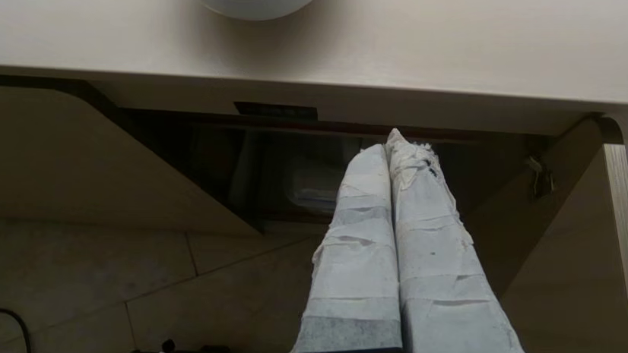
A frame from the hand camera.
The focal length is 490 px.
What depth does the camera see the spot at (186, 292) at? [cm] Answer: 124.0 centimeters.
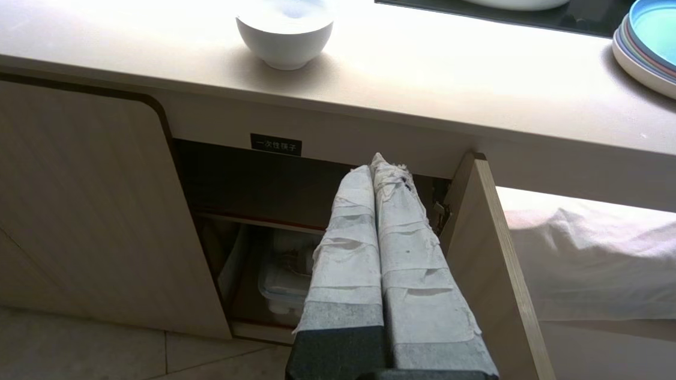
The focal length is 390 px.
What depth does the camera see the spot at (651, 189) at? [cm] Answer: 47.9 centimeters.
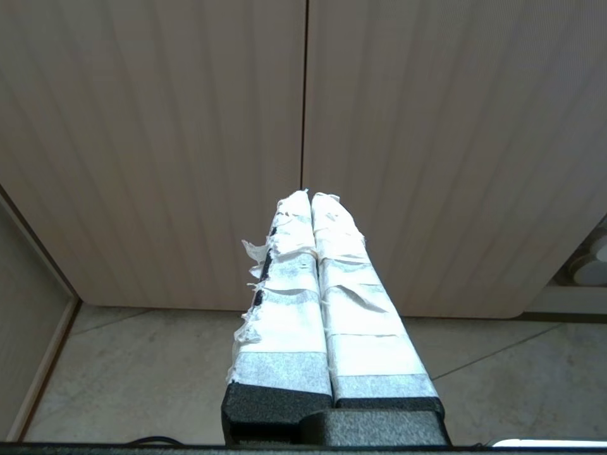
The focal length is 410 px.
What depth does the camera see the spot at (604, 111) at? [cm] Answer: 46.0 centimeters.
